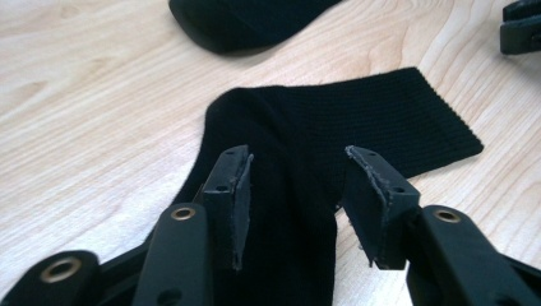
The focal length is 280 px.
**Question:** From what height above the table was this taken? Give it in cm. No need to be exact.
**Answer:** It's 13 cm up.

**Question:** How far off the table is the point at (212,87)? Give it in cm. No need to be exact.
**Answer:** It's 0 cm up.

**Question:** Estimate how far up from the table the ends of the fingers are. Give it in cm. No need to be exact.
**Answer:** I'd estimate 3 cm.

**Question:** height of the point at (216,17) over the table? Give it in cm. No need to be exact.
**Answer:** Its height is 2 cm.

